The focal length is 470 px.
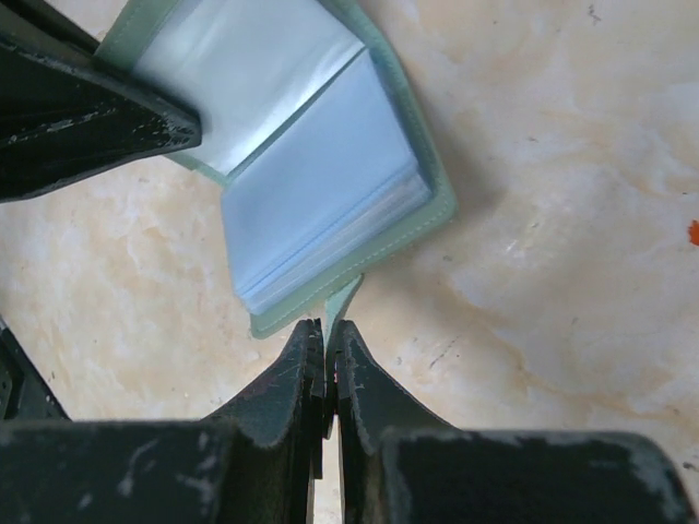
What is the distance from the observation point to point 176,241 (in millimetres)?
263

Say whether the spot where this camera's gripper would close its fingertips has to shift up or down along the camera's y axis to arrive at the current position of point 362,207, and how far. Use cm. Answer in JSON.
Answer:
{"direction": "up", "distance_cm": 3.9}

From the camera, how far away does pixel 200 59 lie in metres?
0.174

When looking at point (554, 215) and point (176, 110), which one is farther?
point (176, 110)

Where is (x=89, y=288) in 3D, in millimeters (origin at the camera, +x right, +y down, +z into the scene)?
(-177, 18, 316)

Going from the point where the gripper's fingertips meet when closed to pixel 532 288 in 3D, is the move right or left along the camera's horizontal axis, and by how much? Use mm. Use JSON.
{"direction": "right", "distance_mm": 69}

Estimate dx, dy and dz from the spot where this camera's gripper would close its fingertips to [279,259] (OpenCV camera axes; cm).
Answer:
(-2.1, -2.3, 2.9)

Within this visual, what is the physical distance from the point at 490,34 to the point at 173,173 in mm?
177

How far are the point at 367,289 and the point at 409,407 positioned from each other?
12.0 centimetres

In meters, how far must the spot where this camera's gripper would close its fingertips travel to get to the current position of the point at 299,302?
0.034

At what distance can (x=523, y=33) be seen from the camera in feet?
0.520

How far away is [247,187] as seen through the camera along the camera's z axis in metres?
0.201

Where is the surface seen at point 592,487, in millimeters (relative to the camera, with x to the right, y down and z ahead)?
(16, 15, 31)

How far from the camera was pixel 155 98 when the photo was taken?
6.99 inches

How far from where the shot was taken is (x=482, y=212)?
0.562ft

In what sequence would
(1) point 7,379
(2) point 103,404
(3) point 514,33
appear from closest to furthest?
1. (3) point 514,33
2. (2) point 103,404
3. (1) point 7,379

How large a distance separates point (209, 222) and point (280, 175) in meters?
0.076

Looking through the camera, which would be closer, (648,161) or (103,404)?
(648,161)

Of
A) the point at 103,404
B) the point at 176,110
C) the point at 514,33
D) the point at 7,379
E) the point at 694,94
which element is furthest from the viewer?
the point at 7,379

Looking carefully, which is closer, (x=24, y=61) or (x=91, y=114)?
(x=24, y=61)

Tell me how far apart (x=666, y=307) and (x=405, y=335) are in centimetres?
9.0

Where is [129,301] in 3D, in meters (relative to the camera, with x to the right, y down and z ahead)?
(-0.138, 0.025, 0.293)

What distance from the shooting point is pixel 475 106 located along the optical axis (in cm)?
16.9

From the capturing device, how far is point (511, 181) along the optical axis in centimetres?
16.5

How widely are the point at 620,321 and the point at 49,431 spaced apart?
0.160 metres

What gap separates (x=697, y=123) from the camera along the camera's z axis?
0.446 feet

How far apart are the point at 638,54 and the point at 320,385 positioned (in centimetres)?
13.5
